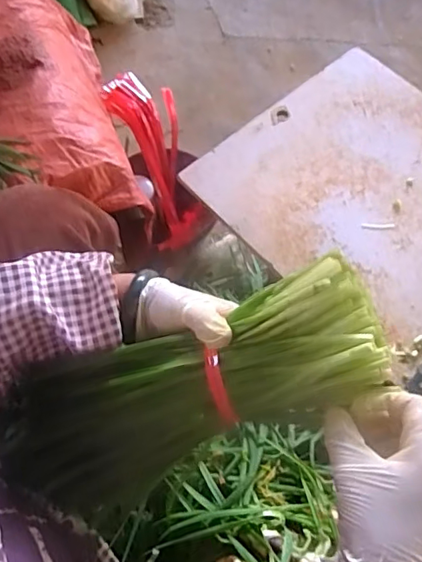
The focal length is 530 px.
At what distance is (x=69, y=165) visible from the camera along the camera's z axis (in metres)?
0.69

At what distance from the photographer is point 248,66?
141.0 cm

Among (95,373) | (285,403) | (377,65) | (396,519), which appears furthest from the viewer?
(377,65)

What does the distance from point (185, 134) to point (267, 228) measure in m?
0.60

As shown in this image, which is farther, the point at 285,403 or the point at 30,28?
the point at 30,28

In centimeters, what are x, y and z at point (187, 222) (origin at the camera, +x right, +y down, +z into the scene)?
(-3.9, -9.4, 86.8)

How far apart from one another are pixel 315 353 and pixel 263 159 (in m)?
0.55

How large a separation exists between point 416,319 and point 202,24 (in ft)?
3.65

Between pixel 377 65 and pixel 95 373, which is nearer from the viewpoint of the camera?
pixel 95 373

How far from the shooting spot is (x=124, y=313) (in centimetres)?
44.3

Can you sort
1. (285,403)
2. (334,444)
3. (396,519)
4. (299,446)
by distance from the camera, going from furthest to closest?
1. (299,446)
2. (285,403)
3. (334,444)
4. (396,519)

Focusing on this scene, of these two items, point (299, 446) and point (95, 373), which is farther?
point (299, 446)

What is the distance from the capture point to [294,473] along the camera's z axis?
66.2cm

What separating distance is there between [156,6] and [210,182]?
0.92 metres

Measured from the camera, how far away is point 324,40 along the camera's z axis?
1470mm

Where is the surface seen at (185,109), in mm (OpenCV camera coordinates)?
(-65, -423, 1344)

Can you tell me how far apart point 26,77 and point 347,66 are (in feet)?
1.74

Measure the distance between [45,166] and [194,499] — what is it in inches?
17.95

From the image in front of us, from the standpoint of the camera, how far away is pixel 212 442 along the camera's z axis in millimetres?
664

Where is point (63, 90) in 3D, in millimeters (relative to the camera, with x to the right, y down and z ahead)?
(-207, -264, 752)

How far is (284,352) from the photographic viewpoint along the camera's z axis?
0.37 meters

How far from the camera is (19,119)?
2.332 ft

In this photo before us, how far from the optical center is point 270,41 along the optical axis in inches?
56.49
